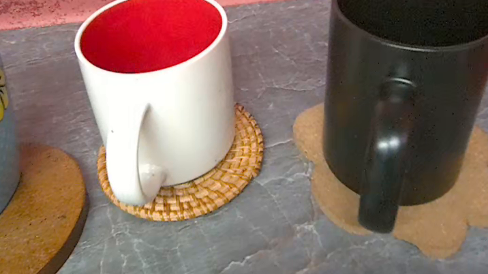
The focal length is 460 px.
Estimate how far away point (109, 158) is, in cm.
21.5
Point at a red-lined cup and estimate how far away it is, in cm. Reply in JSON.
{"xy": [154, 40], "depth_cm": 29.5}
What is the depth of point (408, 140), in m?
0.190
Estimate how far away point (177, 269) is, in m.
0.239
